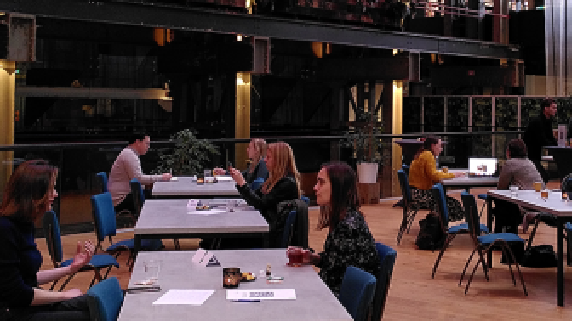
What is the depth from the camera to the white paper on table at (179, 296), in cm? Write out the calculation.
Edge pixels: (152, 303), (213, 290)
Physical span parallel to the image plane ≈ 26.4 cm
Span in pixels = √((213 - 152)² + (303 - 290)²) = 62 px
Focal length ≈ 840 px
Depth = focal length · physical span / span in pixels = 840 · 26.4 / 62 = 357.7 cm
